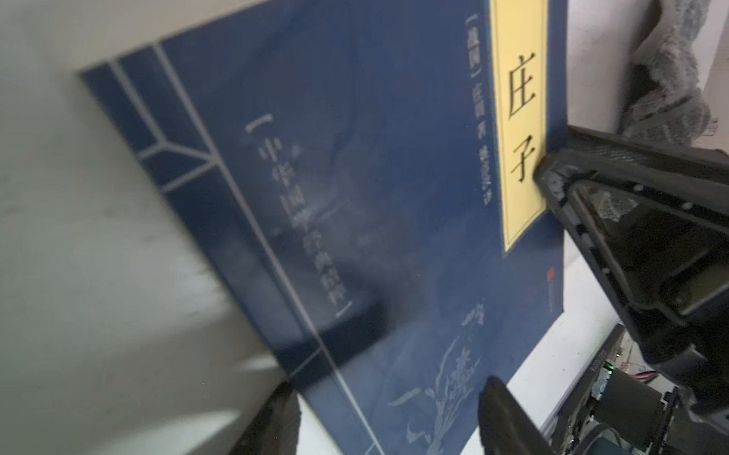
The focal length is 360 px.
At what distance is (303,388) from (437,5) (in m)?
0.10

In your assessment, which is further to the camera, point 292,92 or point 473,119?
point 473,119

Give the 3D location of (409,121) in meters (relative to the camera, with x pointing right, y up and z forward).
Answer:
(0.011, 0.025, 0.086)

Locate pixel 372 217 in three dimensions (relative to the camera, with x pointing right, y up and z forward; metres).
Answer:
(0.003, 0.003, 0.093)

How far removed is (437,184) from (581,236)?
8.2 centimetres

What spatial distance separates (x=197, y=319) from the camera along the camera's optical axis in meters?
0.08

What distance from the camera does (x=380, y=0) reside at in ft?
0.23

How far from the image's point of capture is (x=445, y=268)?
12.3cm

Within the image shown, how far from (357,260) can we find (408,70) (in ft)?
0.15

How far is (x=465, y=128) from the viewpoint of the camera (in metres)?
0.10

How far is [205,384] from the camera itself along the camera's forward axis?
0.280 ft

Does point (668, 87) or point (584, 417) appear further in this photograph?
point (584, 417)

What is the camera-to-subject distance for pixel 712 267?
0.413 feet

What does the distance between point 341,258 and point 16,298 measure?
0.06m

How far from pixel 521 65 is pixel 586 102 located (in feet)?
0.31

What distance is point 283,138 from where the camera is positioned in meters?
0.07

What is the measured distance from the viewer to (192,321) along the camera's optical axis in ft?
0.26

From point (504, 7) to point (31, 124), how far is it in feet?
0.34

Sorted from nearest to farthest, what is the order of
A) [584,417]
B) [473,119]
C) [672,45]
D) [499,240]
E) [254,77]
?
[254,77], [473,119], [499,240], [672,45], [584,417]

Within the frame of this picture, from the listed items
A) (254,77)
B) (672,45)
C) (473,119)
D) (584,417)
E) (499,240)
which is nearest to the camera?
(254,77)

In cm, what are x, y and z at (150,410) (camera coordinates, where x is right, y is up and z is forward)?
(-4.2, -3.3, 7.9)

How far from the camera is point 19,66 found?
0.156 ft

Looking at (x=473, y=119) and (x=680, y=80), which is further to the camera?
(x=680, y=80)
